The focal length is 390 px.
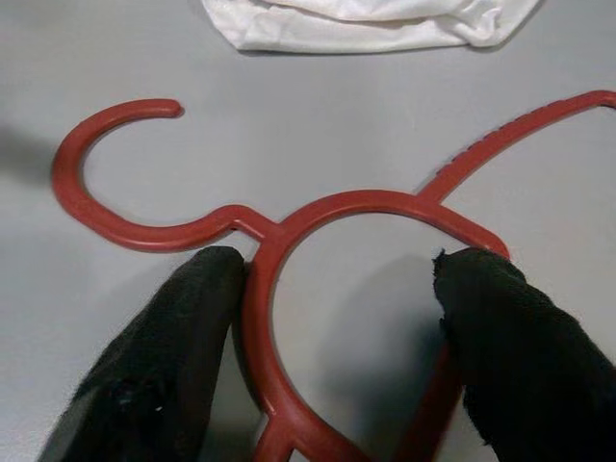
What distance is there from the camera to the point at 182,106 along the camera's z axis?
145 mm

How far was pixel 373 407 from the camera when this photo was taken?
0.297ft

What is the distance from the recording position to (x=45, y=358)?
9.1 cm

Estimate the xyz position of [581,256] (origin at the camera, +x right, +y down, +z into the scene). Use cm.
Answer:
(8.7, 0.9, 12.1)

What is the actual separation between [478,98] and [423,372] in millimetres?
123

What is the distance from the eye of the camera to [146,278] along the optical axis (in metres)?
0.104

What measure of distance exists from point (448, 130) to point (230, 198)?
3.52 inches

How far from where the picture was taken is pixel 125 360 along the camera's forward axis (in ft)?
0.200

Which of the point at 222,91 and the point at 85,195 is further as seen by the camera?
the point at 222,91

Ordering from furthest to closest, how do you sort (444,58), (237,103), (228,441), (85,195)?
(444,58)
(237,103)
(85,195)
(228,441)

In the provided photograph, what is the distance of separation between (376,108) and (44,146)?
0.120 m

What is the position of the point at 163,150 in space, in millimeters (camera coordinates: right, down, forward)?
(-49, -26, 132)

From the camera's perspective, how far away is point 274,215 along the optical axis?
0.390 feet

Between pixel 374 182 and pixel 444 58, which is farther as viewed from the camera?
pixel 444 58

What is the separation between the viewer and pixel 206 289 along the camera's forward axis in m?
0.081

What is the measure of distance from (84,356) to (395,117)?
0.130 metres

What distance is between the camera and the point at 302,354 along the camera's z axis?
0.317 feet

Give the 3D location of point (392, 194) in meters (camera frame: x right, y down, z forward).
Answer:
(0.028, -0.010, 0.128)

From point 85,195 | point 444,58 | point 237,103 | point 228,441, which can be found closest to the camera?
point 228,441

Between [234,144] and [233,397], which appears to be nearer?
[233,397]

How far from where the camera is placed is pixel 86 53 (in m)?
0.159

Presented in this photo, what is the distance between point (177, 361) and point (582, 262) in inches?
4.82

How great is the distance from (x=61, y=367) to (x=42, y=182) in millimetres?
60
